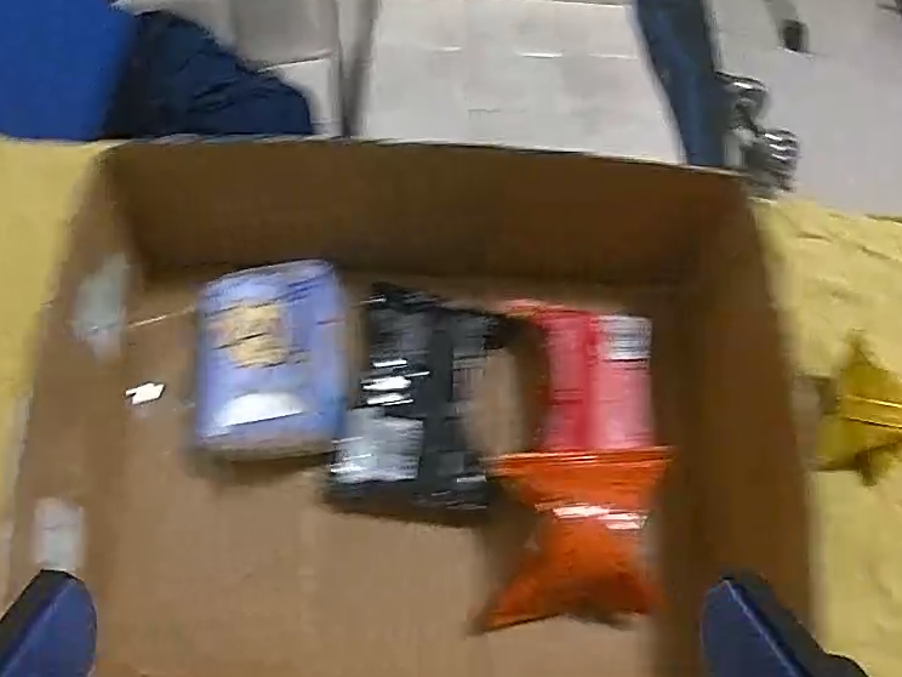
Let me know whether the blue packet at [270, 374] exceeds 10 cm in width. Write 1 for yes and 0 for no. 0
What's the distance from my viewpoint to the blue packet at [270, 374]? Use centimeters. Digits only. 37.7
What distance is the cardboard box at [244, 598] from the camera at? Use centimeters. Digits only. 36.3
